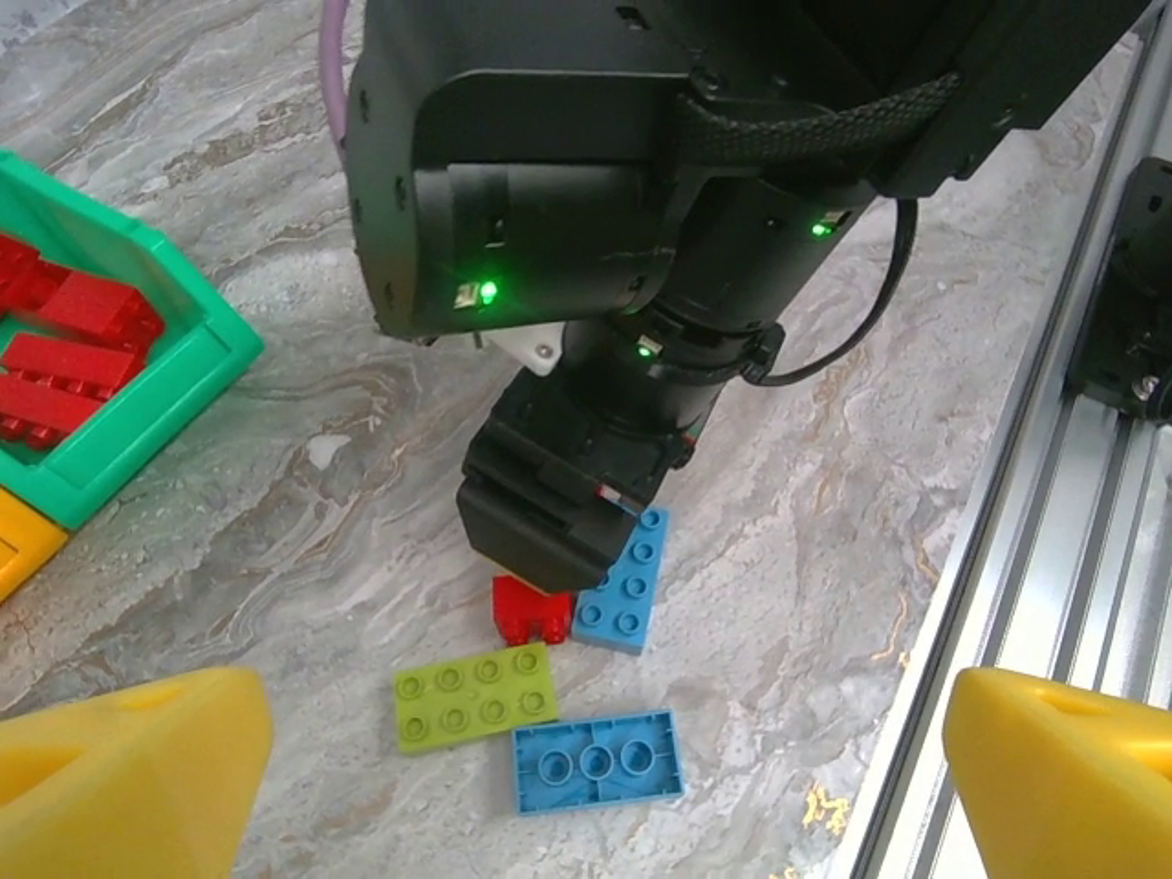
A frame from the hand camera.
Measure how far the lime brick located at <478, 696> and the blue brick located at <596, 759> are from each other.
(1) 10 centimetres
(2) 21 centimetres
(3) 41 centimetres
(4) 5 centimetres
Answer: (4) 5 centimetres
Can u tell how long the blue brick located at <596, 759> is
(1) 6 centimetres
(2) 10 centimetres
Answer: (1) 6 centimetres
camera to the blue brick located at <596, 759> distance pls
(1) 83 centimetres
(2) 143 centimetres
(3) 28 centimetres
(4) 48 centimetres
Answer: (3) 28 centimetres
What's the camera's distance to the lime brick located at <478, 696>?
(1) 134 centimetres
(2) 62 centimetres
(3) 13 centimetres
(4) 29 centimetres
Answer: (4) 29 centimetres
